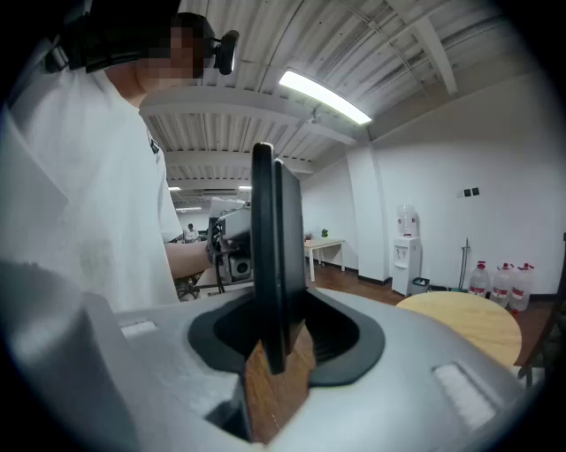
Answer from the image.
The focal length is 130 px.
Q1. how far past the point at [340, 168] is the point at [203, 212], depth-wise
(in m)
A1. 1.90

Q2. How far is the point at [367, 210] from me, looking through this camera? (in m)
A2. 2.01

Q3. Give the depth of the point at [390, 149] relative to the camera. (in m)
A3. 1.61

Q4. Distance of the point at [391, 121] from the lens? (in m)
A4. 1.41

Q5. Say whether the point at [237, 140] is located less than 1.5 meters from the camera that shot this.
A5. No.

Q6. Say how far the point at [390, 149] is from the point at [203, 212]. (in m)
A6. 5.59

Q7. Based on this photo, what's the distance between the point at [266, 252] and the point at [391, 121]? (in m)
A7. 2.56

